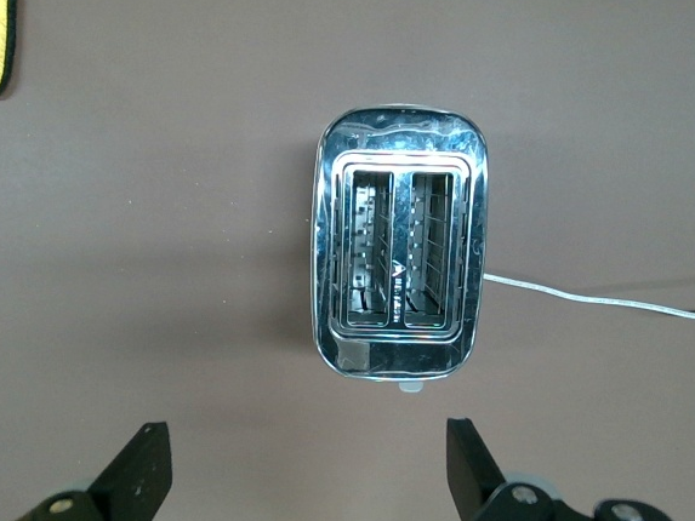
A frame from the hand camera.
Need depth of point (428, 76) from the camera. ~56.7 cm
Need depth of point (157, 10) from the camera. ~55.5 cm
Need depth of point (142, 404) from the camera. ~62.6 cm
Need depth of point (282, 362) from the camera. ~61.9 cm
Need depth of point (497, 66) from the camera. ~56.6 cm
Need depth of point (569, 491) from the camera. ~64.7 cm
